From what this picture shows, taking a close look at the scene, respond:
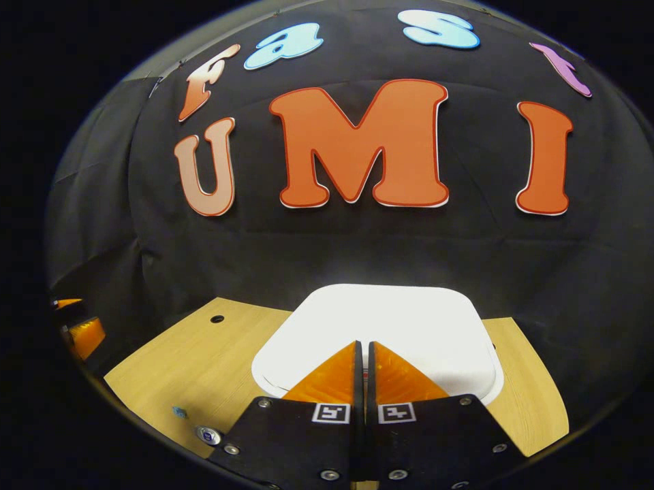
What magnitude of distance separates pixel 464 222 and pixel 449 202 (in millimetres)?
59

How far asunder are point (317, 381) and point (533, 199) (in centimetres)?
50.4

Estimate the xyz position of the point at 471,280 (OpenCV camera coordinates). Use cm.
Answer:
(34.0, 9.7, 42.9)

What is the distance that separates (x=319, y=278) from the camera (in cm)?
57.2

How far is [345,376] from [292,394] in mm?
32

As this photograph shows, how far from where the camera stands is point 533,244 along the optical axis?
0.320 meters

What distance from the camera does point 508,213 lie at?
0.330 meters

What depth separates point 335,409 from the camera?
0.200ft

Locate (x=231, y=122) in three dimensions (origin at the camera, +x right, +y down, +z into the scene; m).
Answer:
(-0.266, -0.358, 0.440)

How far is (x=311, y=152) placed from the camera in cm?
41.6

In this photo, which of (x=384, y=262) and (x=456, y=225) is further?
(x=384, y=262)

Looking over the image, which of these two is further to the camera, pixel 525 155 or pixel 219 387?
pixel 219 387

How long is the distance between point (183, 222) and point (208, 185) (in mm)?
230

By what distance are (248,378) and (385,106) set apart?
0.719m

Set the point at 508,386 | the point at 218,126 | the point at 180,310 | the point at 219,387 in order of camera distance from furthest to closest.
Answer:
the point at 180,310
the point at 218,126
the point at 219,387
the point at 508,386

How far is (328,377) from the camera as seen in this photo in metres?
0.095

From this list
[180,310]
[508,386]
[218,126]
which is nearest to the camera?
[508,386]

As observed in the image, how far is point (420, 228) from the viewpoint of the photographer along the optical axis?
1.399ft

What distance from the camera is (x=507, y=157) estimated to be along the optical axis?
0.921 feet

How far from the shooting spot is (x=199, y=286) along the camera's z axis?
789mm

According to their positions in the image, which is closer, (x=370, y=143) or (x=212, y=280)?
(x=370, y=143)

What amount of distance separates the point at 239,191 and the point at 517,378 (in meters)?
0.830

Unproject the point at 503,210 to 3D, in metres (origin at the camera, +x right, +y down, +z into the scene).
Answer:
(0.358, -0.086, 0.333)
